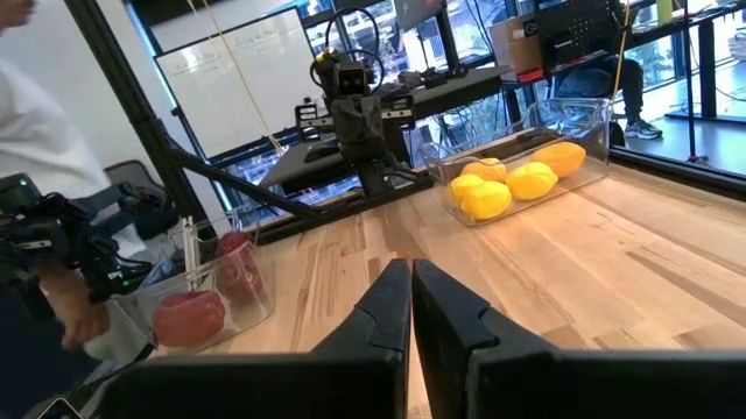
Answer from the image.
**Does the yellow lemon @ (532, 179) stretch wider than 6.2 inches? Answer yes or no.**
No.

